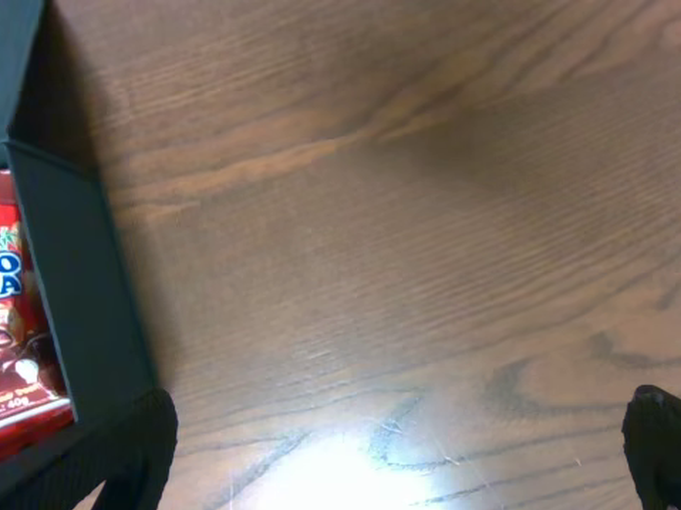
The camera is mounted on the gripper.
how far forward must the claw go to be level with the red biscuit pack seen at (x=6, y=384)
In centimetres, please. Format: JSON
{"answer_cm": 11.8}
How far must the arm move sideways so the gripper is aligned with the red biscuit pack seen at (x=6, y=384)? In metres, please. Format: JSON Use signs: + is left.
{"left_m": 0.209}
